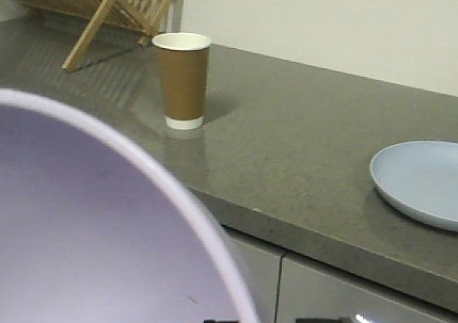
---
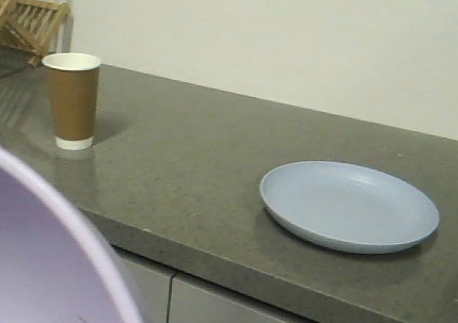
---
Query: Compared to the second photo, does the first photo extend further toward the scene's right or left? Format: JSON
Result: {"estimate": "left"}
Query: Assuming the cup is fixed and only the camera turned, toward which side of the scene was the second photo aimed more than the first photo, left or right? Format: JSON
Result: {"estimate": "right"}
